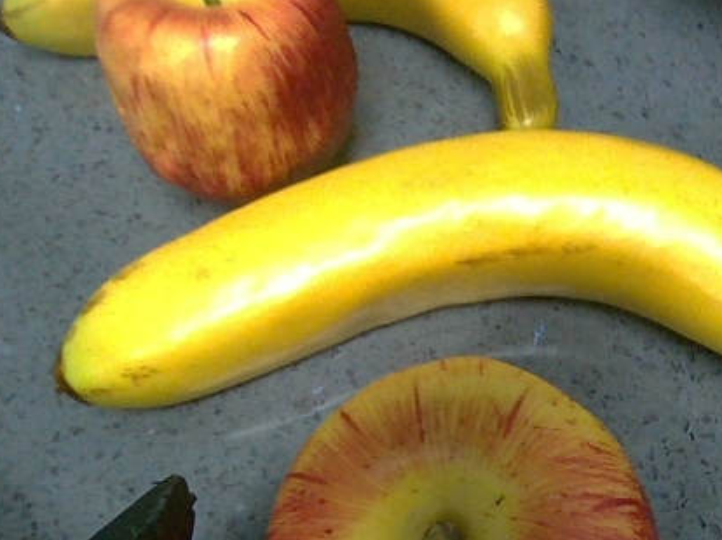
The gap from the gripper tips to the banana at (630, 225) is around 84 mm.
